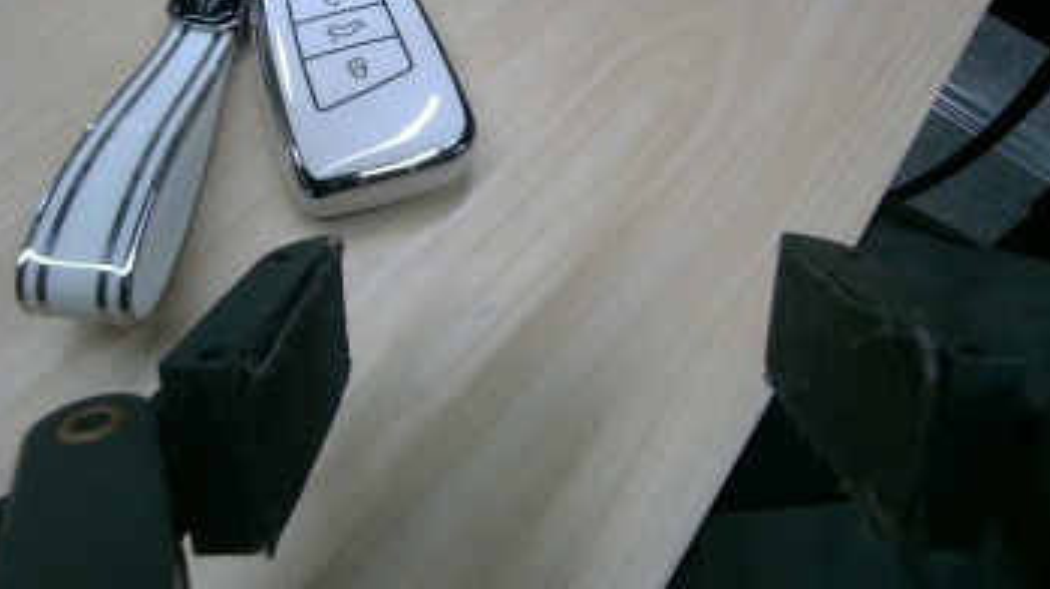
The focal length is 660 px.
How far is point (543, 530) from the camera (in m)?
0.117
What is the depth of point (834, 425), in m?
0.081
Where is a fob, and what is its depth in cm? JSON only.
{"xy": [374, 118], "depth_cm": 13.3}
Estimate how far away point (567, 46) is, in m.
0.175
